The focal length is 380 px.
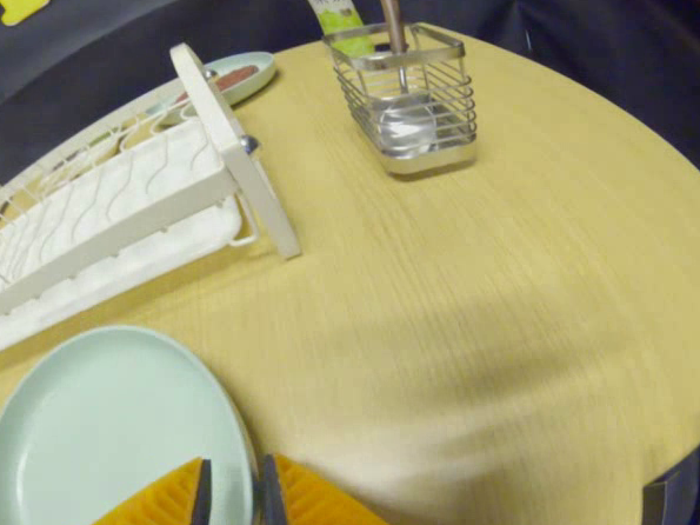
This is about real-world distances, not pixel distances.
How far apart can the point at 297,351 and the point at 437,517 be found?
0.113m

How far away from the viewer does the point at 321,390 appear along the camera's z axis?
16.3 centimetres

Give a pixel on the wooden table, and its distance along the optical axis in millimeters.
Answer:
(513, 350), 162 millimeters

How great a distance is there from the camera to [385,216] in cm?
23.8

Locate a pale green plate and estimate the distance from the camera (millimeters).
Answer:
(101, 444), 152 millimeters

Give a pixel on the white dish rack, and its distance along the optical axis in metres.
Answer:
(90, 220), 0.304 metres

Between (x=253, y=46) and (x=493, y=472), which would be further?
(x=253, y=46)

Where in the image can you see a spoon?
[392, 14]

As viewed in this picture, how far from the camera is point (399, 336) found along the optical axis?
0.583 ft

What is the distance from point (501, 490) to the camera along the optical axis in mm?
116

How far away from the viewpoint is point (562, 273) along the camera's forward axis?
0.188m

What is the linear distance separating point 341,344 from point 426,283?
0.058m

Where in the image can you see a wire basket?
(413, 97)

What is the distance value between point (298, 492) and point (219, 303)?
0.460ft

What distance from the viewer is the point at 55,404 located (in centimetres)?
17.2

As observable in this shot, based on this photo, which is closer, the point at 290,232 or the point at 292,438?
the point at 292,438

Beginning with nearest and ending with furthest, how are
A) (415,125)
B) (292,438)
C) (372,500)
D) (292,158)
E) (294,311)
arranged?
(372,500), (292,438), (294,311), (415,125), (292,158)

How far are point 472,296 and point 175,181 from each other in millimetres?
266

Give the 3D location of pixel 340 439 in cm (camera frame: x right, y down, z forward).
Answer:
(0.0, 8.4, 14.4)

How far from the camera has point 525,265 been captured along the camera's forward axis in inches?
7.70

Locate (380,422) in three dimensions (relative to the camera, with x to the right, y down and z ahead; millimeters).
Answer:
(16, 75, 148)

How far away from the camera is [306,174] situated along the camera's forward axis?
0.282 meters

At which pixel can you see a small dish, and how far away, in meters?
[237,73], 0.454 meters
